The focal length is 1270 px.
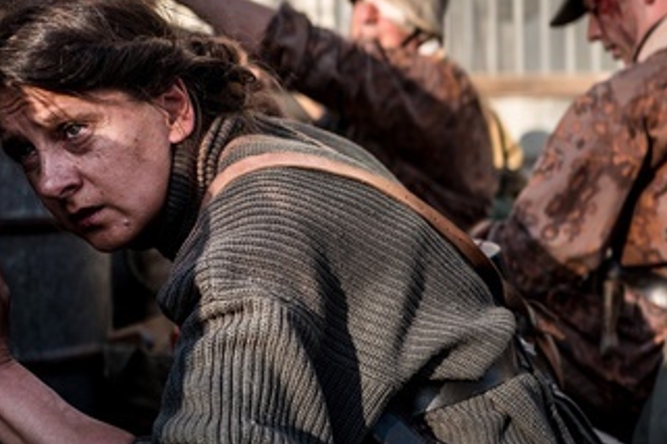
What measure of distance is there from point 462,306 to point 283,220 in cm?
38

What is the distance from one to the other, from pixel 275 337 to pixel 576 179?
1.59 metres

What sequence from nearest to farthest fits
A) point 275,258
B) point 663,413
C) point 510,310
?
point 275,258 < point 510,310 < point 663,413

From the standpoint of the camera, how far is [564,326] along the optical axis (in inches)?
124

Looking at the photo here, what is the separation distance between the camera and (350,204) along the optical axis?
183 centimetres

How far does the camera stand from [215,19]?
3546 millimetres

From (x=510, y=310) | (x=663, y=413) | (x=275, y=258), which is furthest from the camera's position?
(x=663, y=413)

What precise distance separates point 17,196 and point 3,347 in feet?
6.36

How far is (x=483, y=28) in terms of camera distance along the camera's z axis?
8422 mm

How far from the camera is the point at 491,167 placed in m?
4.53

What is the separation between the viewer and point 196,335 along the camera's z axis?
5.44 feet

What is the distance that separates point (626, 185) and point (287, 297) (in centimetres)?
157

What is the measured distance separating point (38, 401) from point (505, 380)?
0.71 m

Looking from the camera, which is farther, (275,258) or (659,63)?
(659,63)

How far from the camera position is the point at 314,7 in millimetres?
8832

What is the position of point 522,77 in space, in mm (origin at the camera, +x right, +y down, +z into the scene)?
(1263, -964, 8385)

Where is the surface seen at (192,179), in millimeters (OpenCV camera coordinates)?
(-214, -65, 1964)

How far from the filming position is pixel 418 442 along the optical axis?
6.07ft

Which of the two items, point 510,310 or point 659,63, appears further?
point 659,63

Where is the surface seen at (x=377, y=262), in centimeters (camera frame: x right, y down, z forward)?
(6, 6, 184)

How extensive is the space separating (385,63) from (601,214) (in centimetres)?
135

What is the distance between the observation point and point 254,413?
5.15ft
